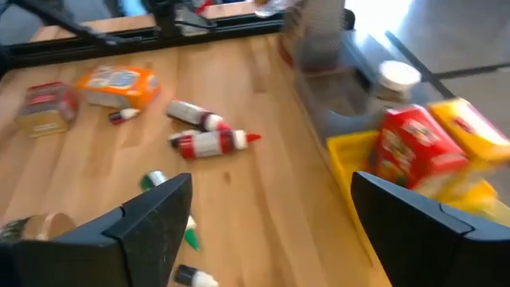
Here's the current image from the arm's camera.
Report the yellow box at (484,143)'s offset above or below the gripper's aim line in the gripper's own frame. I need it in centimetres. Down: 2.7 cm
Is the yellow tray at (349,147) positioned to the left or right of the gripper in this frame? Right
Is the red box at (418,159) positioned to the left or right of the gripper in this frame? Right
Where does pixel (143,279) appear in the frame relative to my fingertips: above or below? Below
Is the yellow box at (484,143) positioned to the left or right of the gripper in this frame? Right
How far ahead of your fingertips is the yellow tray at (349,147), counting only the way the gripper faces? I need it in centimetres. Roughly 22.0 cm
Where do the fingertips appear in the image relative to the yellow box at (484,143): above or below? Below
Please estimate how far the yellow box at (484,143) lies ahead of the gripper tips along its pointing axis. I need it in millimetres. Roughly 119 mm
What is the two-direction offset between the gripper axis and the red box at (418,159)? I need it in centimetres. Right: 14.2 cm, down: 4.3 cm
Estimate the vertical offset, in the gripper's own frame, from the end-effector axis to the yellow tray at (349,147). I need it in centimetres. Down: 7.1 cm
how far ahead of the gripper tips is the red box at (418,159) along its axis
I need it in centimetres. Roughly 12.1 cm
